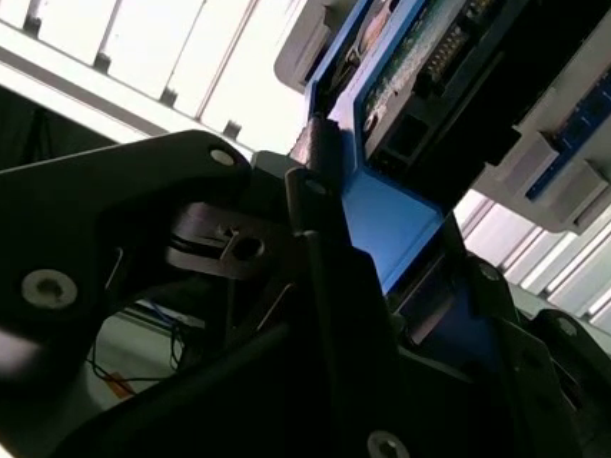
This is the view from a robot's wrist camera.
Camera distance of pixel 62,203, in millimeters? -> Approx. 82 millimeters.
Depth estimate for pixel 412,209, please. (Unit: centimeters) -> Approx. 12.7 centimeters.
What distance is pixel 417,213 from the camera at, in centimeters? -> Approx. 12.7 centimeters.
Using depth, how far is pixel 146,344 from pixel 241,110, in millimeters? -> Approx. 1157 millimeters.
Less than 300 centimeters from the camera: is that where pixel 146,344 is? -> Yes.
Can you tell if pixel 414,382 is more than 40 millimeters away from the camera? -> Yes.
